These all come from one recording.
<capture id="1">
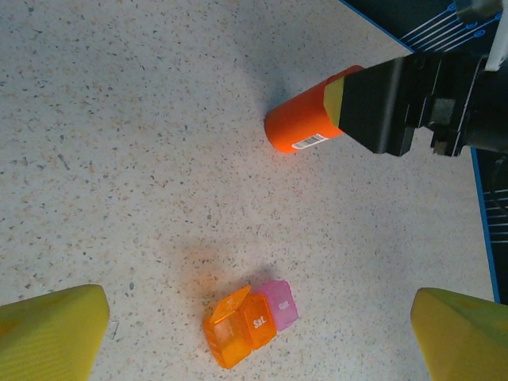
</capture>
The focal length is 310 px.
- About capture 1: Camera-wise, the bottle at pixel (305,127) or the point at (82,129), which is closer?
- The point at (82,129)
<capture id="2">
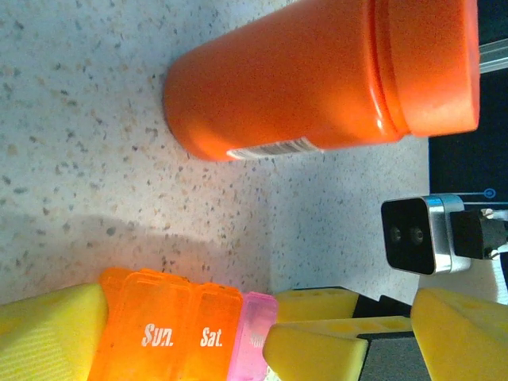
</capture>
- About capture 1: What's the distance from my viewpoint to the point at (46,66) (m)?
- ~0.223 meters
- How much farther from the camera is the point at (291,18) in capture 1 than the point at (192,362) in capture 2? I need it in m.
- 0.283 meters
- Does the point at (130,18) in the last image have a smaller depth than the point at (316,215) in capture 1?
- Yes
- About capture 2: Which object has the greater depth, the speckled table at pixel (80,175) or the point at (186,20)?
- The point at (186,20)
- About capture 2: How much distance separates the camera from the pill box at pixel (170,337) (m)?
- ~0.105 meters
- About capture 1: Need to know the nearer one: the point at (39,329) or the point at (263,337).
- The point at (39,329)
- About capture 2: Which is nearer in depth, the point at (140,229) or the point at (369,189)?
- The point at (140,229)
